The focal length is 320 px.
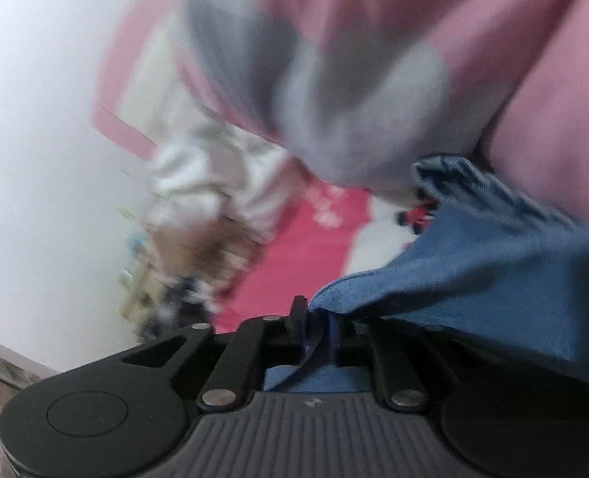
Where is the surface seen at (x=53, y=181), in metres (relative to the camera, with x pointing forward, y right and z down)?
(1.297, -1.252, -0.294)

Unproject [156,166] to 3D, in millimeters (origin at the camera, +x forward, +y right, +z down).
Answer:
(358, -168, -87)

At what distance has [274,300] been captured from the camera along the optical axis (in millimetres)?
345

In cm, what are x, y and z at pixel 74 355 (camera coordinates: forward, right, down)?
(129.3, -115.2, 59.8)

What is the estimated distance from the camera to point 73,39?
857 millimetres

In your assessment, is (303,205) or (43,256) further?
(43,256)

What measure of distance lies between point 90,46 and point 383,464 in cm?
141.6

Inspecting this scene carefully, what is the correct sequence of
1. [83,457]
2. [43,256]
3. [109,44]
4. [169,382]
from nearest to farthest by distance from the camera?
[83,457]
[169,382]
[109,44]
[43,256]

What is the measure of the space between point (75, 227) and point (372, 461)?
192.3 centimetres

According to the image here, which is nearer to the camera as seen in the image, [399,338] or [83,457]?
[83,457]

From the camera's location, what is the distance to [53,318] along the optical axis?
4.251 ft

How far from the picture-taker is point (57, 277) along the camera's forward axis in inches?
55.05

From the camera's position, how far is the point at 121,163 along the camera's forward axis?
4.167ft

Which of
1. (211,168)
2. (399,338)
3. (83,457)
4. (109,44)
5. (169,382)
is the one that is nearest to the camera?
(83,457)

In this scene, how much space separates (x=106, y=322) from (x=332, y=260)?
1.677m

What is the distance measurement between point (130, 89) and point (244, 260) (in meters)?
1.041

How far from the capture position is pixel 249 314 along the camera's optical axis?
1.255ft

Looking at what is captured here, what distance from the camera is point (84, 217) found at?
1487 millimetres

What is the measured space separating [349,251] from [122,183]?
140.6 centimetres

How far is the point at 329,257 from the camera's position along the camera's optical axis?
0.951ft

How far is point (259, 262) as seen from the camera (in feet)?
1.312

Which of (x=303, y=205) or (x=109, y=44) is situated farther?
(x=109, y=44)

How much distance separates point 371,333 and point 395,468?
0.168 ft
